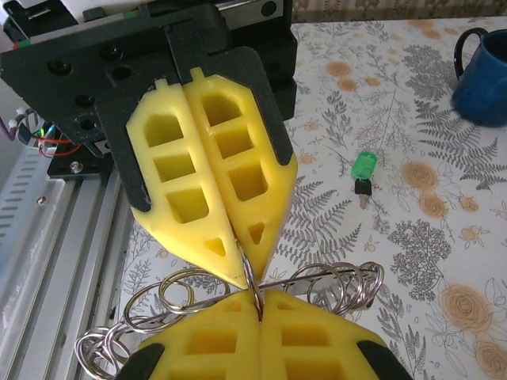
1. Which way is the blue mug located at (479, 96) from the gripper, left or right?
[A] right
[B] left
A
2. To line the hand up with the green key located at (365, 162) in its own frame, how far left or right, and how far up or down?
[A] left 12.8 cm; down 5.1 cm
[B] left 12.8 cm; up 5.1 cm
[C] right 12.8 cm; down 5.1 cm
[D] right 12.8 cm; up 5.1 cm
C
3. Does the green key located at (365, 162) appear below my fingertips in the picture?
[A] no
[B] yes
A
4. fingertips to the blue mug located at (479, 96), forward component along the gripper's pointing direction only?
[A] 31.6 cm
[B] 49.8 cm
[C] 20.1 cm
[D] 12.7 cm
A
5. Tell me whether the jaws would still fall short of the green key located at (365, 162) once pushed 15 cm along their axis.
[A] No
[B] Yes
B
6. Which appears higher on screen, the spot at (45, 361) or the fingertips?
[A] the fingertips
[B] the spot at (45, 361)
A
